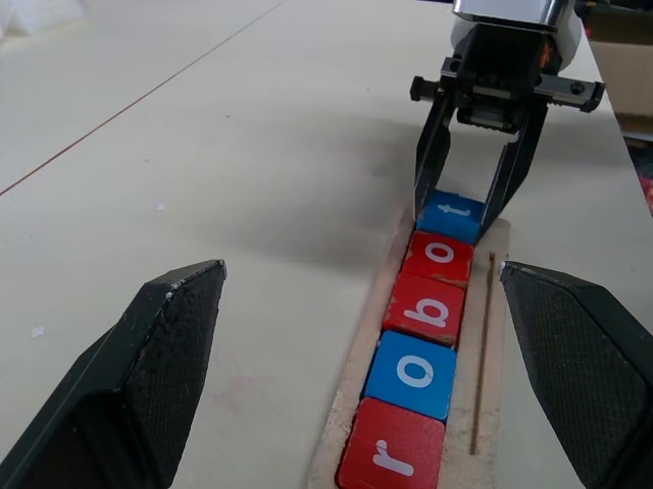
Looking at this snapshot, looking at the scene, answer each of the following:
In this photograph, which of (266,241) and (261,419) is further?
(266,241)

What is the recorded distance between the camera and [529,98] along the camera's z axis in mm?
203

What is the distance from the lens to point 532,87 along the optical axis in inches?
7.49

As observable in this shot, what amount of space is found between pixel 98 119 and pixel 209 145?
0.353ft

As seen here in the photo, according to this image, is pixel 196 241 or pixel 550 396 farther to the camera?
pixel 196 241

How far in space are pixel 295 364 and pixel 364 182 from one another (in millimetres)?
137

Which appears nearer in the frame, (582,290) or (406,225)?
(582,290)

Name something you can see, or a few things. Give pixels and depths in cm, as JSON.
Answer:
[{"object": "wooden tray", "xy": [489, 337], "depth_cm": 17.4}]

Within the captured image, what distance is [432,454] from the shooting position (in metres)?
0.134

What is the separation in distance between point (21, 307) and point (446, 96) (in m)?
0.244

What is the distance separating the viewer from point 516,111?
213 millimetres

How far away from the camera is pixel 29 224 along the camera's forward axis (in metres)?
0.235

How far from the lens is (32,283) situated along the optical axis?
20.4cm

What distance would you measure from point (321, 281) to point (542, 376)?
5.18 inches

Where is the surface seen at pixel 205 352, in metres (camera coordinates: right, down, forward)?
(-0.027, 0.024, 0.089)

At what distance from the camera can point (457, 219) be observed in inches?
8.32

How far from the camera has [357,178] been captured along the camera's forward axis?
0.270 meters

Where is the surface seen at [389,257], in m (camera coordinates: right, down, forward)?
(0.033, 0.006, 0.212)
